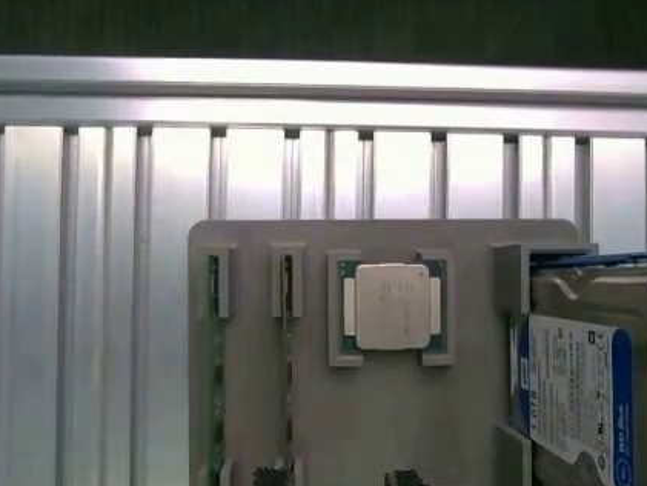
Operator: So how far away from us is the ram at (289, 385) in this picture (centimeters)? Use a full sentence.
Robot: The camera sees the ram at (289, 385) at a depth of 31.0 cm.
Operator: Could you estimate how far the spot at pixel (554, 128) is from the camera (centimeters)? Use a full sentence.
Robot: Along the camera's viewing axis, the spot at pixel (554, 128) is 33.5 cm out.
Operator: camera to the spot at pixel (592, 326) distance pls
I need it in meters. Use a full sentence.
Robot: The distance between the lens and the spot at pixel (592, 326) is 0.230 m.
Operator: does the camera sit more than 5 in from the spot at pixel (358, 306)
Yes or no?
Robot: Yes.
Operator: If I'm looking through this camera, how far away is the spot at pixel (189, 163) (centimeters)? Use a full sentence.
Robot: Along the camera's viewing axis, the spot at pixel (189, 163) is 32.5 cm out.
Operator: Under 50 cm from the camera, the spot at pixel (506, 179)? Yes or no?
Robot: Yes.
